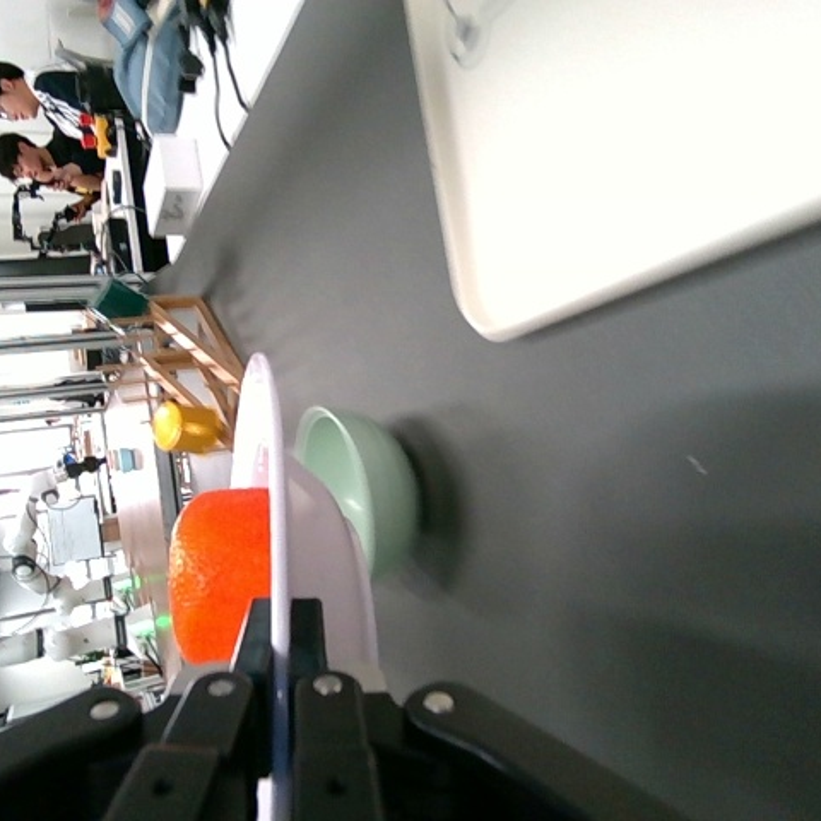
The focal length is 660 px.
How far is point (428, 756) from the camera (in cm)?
10.4
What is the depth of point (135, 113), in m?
1.158
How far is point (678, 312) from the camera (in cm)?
26.2
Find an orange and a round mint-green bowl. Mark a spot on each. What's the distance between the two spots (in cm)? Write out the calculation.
Orange: at (219, 551), depth ≈ 21.2 cm
Round mint-green bowl: at (353, 443), depth ≈ 43.7 cm
Difference across the image ≈ 5.9 cm
Depth difference = 43.7 - 21.2 = 22.5 cm
Distance = sqrt(difference across the image^2 + depth difference^2) = sqrt(5.9^2 + 22.5^2) = 23.3 cm
